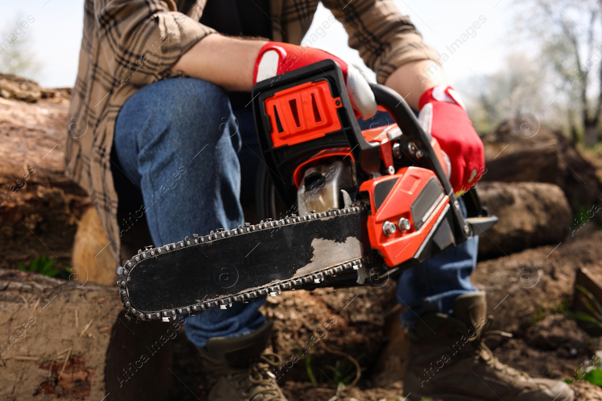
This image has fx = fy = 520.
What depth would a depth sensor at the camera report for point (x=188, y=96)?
0.771 meters
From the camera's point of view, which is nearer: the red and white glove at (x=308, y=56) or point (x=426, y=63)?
the red and white glove at (x=308, y=56)
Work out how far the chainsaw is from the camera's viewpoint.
0.720 meters
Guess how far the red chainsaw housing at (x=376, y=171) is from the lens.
0.728 meters
